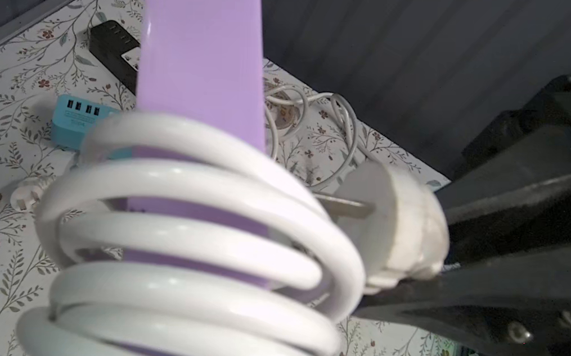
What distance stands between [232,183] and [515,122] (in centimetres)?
13.9

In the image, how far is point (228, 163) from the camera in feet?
0.24

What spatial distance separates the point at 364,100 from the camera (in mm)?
726

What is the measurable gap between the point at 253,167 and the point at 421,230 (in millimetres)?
54

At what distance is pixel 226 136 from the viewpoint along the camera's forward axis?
0.07m

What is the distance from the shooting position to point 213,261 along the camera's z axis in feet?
0.21

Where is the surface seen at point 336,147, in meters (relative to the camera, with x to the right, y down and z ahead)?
(0.070, -0.042, 0.639)

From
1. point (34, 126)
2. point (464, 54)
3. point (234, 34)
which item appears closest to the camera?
point (234, 34)

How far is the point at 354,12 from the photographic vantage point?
2.114ft

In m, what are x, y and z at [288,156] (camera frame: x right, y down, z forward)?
(-0.002, -0.028, 0.583)

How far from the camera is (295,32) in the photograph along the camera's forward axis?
0.69 m

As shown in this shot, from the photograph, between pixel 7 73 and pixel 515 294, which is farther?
pixel 7 73

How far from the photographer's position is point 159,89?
88mm

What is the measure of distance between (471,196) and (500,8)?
533mm

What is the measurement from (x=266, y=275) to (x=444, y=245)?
63 mm

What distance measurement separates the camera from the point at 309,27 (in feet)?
2.23

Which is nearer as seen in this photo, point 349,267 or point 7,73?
point 349,267
